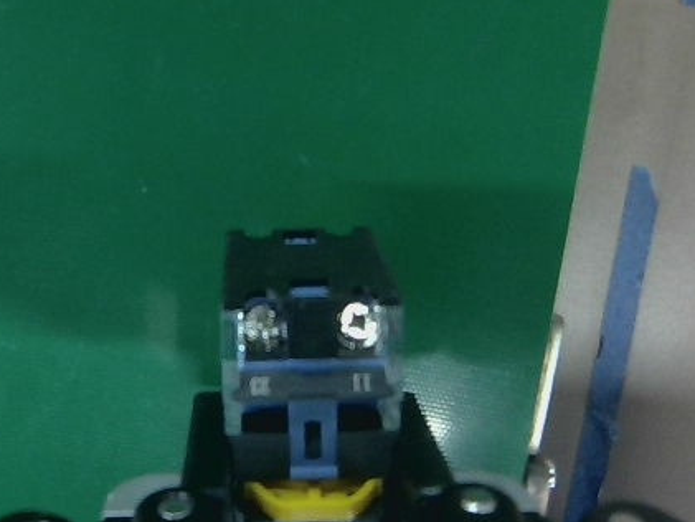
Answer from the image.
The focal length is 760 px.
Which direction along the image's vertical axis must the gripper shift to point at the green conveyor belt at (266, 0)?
Up
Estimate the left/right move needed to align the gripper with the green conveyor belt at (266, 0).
Left by 0.3 in
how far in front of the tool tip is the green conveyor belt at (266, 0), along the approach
About 1.6 in
